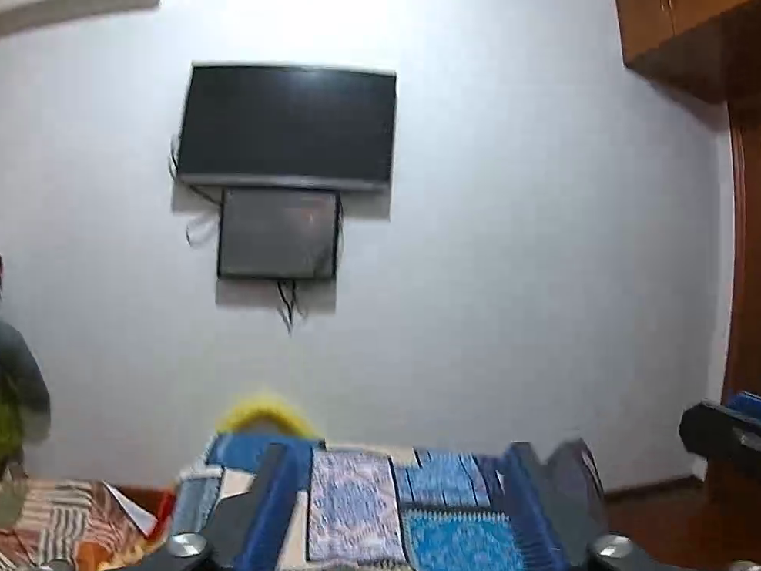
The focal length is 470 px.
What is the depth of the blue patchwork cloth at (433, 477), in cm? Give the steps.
Actual size ≈ 19.3 cm
Edges: (395, 475), (484, 481)
Apparent size = √((484 - 395)² + (481 - 475)²) = 89 px
Depth = focal length × actual size / apparent size = 470 × 19.3 / 89 = 101.9 cm
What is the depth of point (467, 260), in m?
1.71
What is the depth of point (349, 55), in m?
1.52
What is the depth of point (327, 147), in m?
1.49
